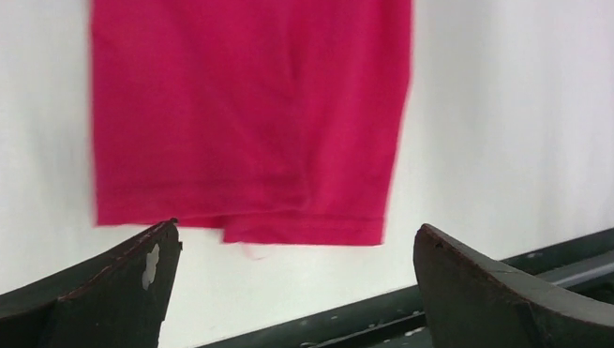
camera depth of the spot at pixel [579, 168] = 15.4in
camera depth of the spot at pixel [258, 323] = 11.1in
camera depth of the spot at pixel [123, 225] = 9.2in
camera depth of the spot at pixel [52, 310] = 2.8in
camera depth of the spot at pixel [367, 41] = 10.9in
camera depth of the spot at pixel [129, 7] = 8.5in
